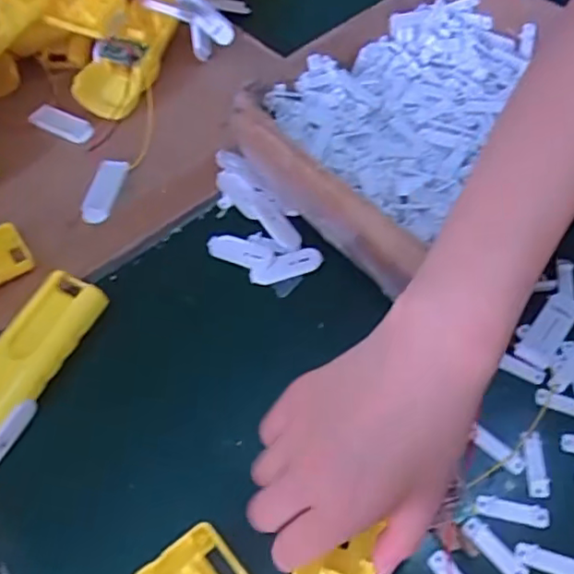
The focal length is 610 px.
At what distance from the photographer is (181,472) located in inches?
14.00

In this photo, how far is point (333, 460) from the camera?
264 millimetres

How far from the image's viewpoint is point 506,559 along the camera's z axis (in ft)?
1.049

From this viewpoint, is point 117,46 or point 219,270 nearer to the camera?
point 219,270

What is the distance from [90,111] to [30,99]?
0.060 m

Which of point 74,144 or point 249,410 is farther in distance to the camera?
point 74,144

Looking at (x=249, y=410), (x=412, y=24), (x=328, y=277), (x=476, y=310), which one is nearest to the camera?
(x=476, y=310)

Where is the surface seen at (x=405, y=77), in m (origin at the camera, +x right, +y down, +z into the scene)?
(0.092, -0.163, 0.474)

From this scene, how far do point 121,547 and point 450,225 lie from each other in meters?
0.246

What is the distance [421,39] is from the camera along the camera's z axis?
473 millimetres

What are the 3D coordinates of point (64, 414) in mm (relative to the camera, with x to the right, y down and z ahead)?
(-136, 78, 372)

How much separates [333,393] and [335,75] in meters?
0.267

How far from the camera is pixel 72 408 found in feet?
1.225

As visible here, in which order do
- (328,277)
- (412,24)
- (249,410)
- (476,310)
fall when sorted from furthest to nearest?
(412,24) > (328,277) > (249,410) > (476,310)

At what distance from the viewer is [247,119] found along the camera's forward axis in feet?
1.308

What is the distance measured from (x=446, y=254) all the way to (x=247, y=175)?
229mm

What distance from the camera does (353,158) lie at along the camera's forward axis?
0.413 meters

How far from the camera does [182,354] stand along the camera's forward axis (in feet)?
1.286

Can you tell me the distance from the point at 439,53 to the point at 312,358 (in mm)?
261

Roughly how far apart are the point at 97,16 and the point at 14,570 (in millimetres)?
411

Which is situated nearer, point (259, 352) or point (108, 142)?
point (259, 352)

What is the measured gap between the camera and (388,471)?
260 mm

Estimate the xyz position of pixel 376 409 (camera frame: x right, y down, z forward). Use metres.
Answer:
(0.038, 0.052, 0.261)
